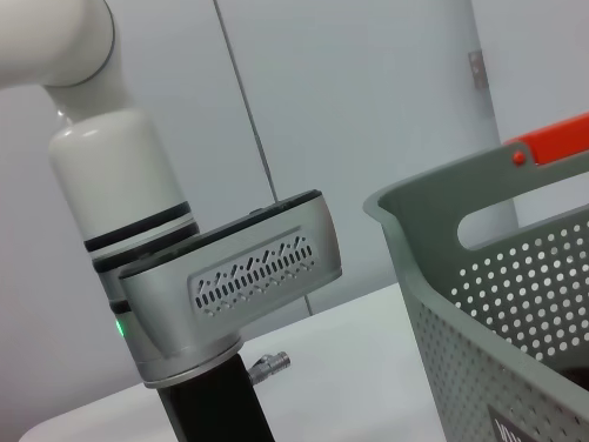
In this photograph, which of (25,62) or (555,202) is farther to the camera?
(555,202)

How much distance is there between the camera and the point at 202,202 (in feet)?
2.676

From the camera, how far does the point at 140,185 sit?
1.260 feet

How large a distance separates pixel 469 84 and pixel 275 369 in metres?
0.403

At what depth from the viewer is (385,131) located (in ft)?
2.740

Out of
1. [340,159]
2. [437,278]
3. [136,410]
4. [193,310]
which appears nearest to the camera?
[193,310]

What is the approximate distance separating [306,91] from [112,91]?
42.2 cm

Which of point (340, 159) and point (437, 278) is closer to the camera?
point (437, 278)

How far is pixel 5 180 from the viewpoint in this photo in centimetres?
76.1

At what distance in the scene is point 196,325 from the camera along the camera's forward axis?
36.2 cm

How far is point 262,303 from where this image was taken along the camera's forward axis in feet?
1.224

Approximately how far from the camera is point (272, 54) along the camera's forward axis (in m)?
0.793

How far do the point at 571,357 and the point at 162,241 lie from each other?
326 mm

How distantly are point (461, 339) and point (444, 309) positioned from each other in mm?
16

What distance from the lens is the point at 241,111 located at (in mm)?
802

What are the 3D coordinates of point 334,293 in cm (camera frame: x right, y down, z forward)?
(4.9, 8.8, 87.1)

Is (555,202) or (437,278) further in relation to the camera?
(555,202)

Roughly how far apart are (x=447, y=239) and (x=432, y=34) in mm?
401

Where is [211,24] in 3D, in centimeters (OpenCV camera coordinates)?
(-9.1, -21.4, 77.3)

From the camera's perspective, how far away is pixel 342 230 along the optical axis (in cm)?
85.4

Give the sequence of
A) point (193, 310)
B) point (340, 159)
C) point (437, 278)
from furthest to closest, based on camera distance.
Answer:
point (340, 159) → point (437, 278) → point (193, 310)

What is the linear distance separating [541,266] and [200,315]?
271mm

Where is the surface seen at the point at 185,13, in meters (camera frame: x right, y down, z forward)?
(-0.117, -0.223, 0.765)
